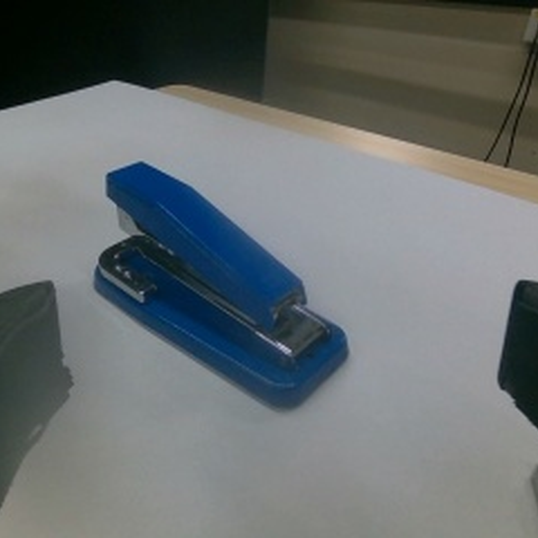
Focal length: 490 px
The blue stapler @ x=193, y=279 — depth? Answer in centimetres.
~22.8 centimetres
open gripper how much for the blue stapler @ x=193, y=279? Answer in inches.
~2.4 inches
